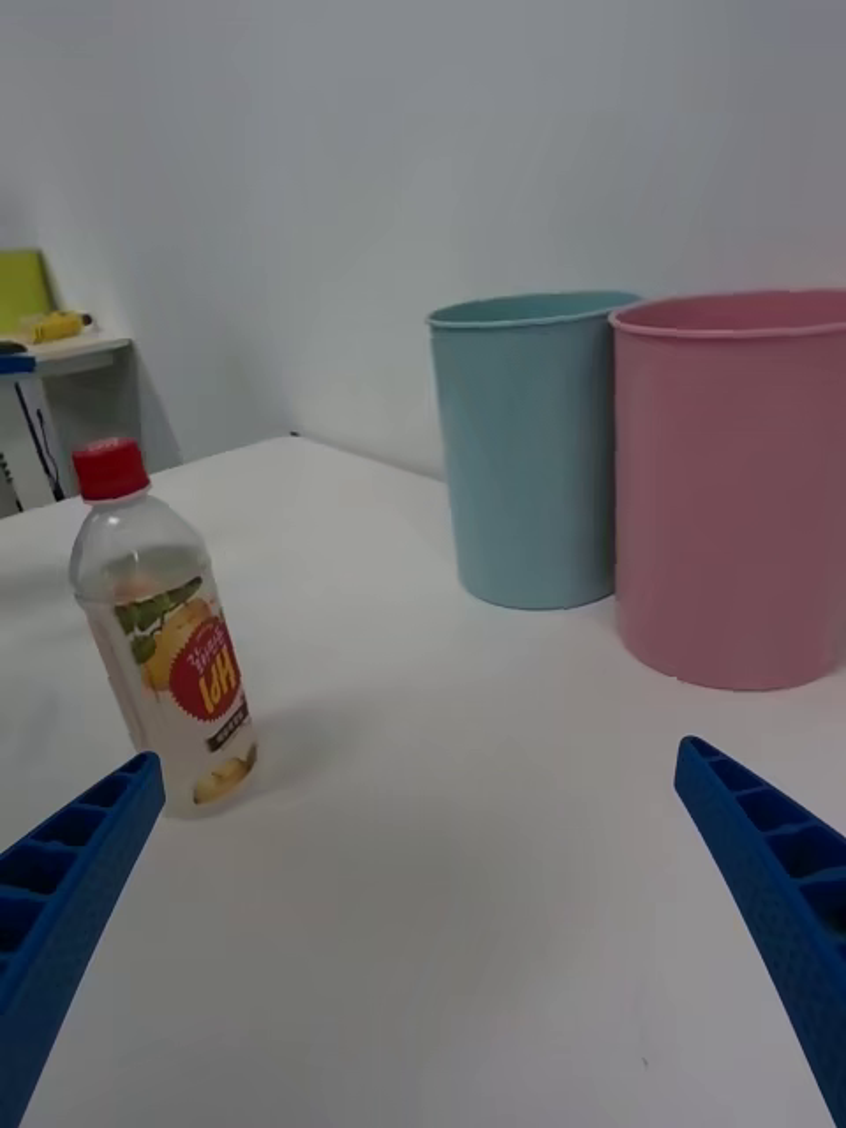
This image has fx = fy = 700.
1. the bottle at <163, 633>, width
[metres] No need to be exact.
0.06 metres
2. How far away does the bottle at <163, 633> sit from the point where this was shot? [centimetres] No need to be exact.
34 centimetres
